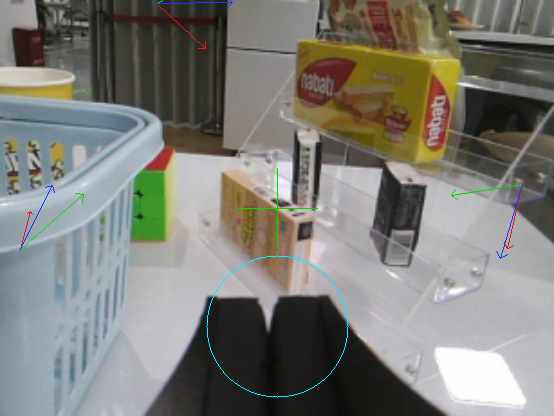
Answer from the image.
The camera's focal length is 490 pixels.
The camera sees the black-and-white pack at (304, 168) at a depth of 49.2 centimetres.
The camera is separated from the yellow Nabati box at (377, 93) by 46.5 centimetres.
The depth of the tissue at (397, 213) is 38.8 centimetres.
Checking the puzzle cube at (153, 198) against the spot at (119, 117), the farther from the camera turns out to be the puzzle cube at (153, 198).
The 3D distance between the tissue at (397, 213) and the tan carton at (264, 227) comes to 15.8 centimetres.
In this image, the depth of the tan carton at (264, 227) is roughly 50.4 centimetres.
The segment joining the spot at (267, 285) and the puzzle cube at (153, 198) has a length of 16.6 centimetres.
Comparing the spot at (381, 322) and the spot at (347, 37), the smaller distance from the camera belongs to the spot at (381, 322).
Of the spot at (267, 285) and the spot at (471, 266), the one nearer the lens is the spot at (471, 266).
